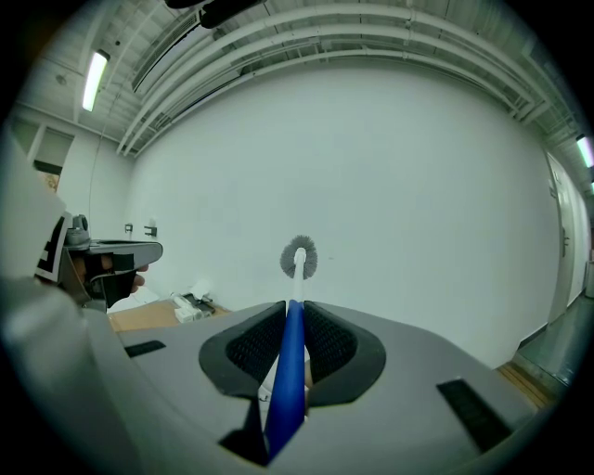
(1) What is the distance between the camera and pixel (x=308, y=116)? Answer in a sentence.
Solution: Pixel (x=308, y=116) lies at roughly 67.1 cm from the camera.
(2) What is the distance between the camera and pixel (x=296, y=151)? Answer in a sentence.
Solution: Pixel (x=296, y=151) lies at roughly 67.2 cm from the camera.
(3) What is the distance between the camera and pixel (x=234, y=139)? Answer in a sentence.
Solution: Pixel (x=234, y=139) lies at roughly 80.9 cm from the camera.
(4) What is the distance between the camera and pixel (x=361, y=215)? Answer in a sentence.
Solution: Pixel (x=361, y=215) lies at roughly 56.9 cm from the camera.
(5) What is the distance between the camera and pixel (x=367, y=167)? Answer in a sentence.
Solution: Pixel (x=367, y=167) lies at roughly 57.1 cm from the camera.
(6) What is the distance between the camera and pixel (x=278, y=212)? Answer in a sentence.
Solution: Pixel (x=278, y=212) lies at roughly 67.4 cm from the camera.
